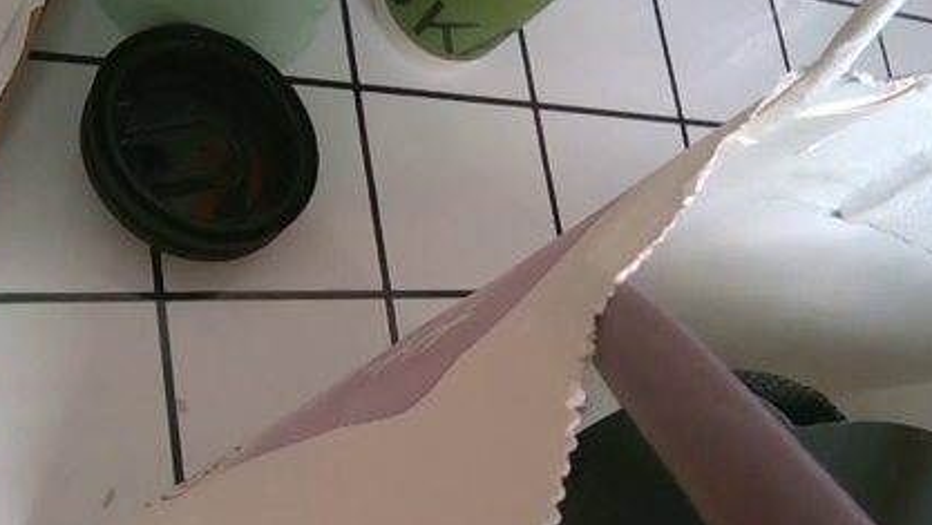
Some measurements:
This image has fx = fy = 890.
Is the black lid at pixel (197, 135)'s width bigger than 38 millimeters?
(a) No (b) Yes
(b)
